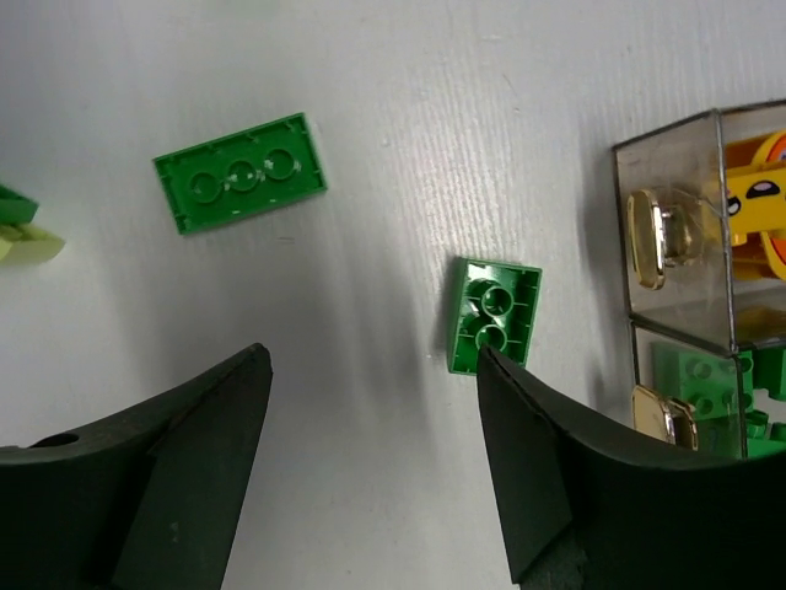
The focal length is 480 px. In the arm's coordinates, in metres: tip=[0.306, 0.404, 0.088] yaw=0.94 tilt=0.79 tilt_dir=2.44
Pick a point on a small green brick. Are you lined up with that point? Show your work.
Small green brick: at (494, 315)
Going straight down, the gripper lands at: (368, 323)
Offset right in the picture ≈ 0.051 m
Offset up in the picture ≈ 0.006 m
Picture right, in the arm's axes = (cos(yaw), sin(yaw)) = (cos(0.94), sin(0.94)) = (0.590, 0.808)
Picture up, in the arm's axes = (-sin(yaw), cos(yaw)) = (-0.808, 0.590)
Move = offset right * picture right + offset up * picture up = 0.051 * (0.590, 0.808) + 0.006 * (-0.808, 0.590) = (0.025, 0.045) m
Target = tip + move = (0.306, 0.404) + (0.025, 0.045) = (0.331, 0.449) m
Length of the move = sqrt(0.025^2 + 0.045^2) = 0.051 m
Lined up (within 0.02 m)? 0.051 >= 0.02, so no
